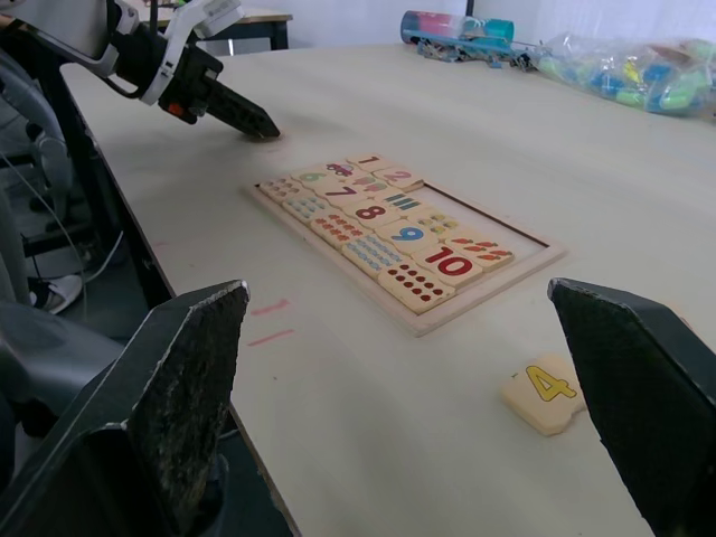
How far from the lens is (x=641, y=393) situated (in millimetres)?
70

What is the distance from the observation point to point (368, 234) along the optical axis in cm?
28.0

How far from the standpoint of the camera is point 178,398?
6.6cm

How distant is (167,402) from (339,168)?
0.322 metres

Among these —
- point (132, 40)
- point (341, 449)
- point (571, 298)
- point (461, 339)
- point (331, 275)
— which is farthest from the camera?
point (132, 40)

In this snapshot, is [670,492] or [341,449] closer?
[670,492]

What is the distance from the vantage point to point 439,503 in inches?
5.68

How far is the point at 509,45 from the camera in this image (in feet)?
2.853

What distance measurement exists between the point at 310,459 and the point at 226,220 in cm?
19.1

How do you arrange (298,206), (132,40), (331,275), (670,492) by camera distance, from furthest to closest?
(132,40) → (298,206) → (331,275) → (670,492)

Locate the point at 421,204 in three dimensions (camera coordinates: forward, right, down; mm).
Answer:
(318, 50, -43)

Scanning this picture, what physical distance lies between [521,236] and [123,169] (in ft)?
1.074

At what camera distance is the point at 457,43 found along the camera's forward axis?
35.77 inches

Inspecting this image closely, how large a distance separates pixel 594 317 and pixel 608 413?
18 millimetres

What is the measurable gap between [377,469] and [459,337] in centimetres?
8.0

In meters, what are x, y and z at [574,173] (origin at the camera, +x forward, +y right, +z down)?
(0.386, 0.200, -0.081)

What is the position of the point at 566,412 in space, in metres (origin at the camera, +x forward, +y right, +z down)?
(0.176, 0.088, 0.062)

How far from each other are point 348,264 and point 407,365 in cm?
8.1

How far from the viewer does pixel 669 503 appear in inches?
2.56

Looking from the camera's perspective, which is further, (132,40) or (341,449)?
(132,40)

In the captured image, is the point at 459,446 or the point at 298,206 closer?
the point at 459,446

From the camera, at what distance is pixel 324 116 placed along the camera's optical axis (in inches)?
20.09

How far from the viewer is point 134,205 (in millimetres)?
319
